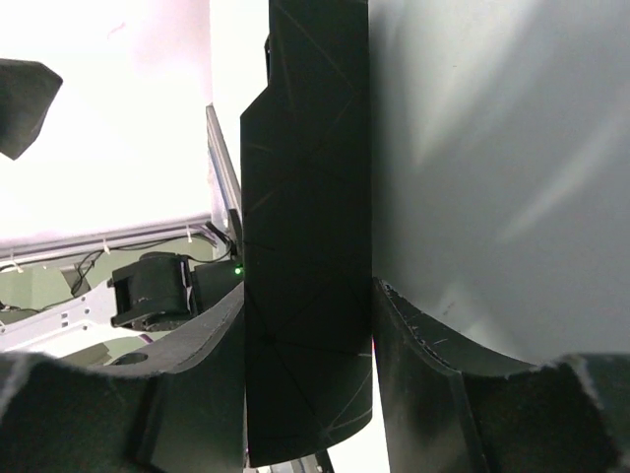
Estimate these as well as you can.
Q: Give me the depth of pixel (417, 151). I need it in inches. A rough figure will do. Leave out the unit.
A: 5
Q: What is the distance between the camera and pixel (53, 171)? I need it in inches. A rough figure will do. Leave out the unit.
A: 25
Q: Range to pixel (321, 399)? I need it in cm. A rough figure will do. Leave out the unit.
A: 13
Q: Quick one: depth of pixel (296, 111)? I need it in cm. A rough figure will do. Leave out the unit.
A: 13
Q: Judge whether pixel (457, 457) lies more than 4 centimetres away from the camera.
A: Yes.
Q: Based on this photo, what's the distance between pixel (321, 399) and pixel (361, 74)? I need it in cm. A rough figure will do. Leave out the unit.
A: 12
